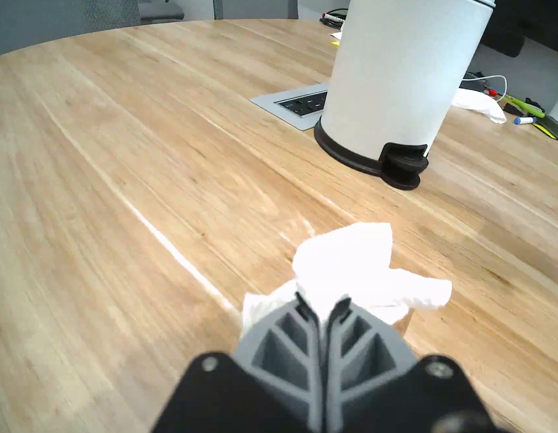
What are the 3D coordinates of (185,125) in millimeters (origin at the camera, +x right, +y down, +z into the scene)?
(-129, -124, 442)

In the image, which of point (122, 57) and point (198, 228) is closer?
point (198, 228)

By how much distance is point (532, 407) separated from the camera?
0.205 meters

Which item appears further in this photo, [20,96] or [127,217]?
[20,96]

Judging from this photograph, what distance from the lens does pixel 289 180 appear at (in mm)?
383

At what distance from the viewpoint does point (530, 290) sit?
301 mm

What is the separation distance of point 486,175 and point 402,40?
0.973 feet

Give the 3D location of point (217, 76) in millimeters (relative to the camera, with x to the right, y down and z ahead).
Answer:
(-117, -260, 592)

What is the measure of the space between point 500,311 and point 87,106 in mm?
572

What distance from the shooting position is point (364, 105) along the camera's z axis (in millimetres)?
382

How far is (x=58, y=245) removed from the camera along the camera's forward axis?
0.268 m

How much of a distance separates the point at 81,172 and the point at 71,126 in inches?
4.18

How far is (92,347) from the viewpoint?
21.2cm

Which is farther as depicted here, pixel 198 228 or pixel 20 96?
pixel 20 96

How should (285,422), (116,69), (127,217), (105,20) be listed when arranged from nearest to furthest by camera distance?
(285,422), (127,217), (116,69), (105,20)

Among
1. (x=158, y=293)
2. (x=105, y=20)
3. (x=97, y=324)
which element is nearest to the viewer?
(x=97, y=324)

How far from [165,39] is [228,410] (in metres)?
0.835

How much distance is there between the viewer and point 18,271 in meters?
0.243

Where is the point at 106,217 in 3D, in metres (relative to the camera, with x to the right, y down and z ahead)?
(-0.160, 0.001, 0.300)

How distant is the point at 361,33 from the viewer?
1.140ft

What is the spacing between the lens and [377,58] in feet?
1.130

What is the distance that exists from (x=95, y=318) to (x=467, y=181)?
494mm

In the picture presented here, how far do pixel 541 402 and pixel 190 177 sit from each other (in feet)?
1.306
